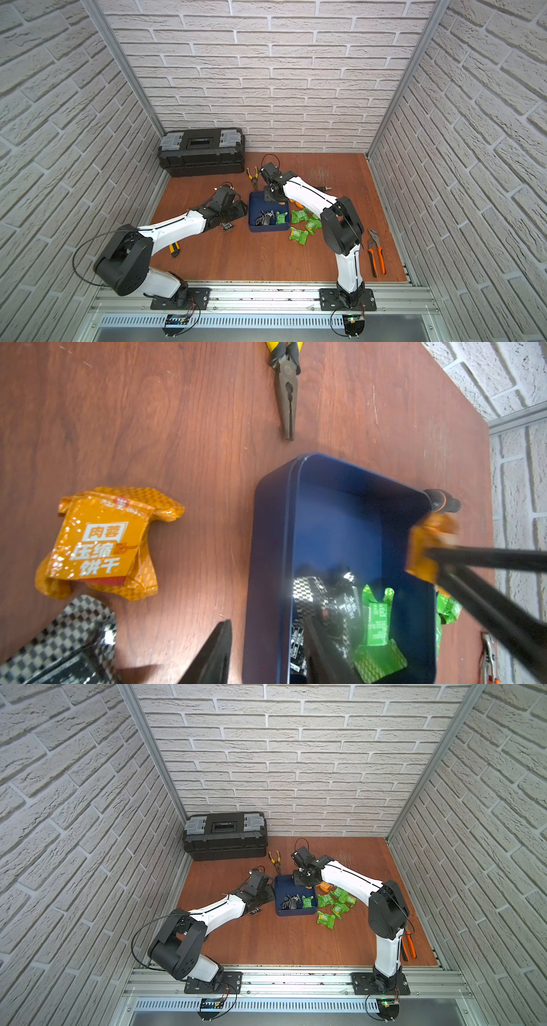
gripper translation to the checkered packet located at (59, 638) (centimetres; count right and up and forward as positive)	(-10.7, -0.7, -0.2)
